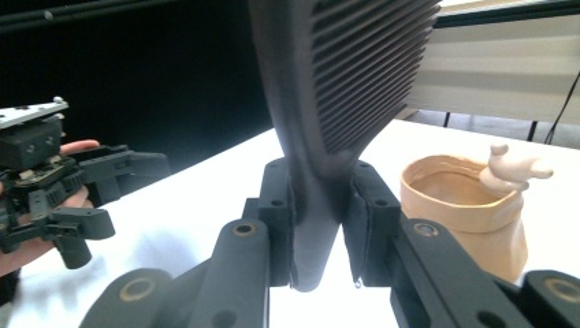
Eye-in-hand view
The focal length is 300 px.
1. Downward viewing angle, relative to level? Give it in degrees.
27
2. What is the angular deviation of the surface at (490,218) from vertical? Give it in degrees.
5
